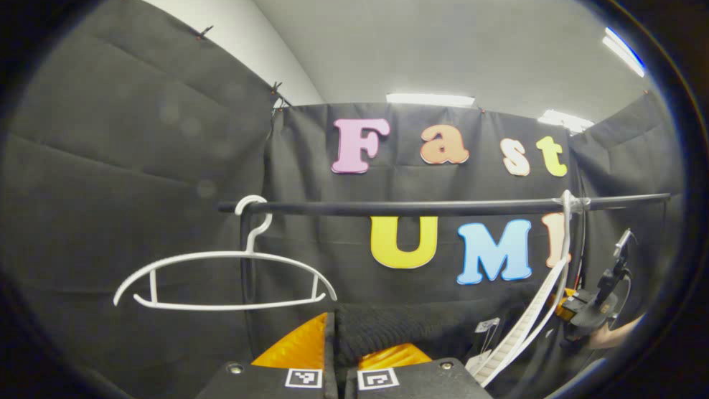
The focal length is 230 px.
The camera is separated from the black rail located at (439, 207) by 0.240m.
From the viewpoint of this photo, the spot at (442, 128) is 1.101m away.
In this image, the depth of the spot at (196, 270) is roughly 0.590m.
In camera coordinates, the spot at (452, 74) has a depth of 2.200m.
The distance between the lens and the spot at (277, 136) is 1.100m.
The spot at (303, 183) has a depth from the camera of 1.055m.
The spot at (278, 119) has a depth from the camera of 1.142m.
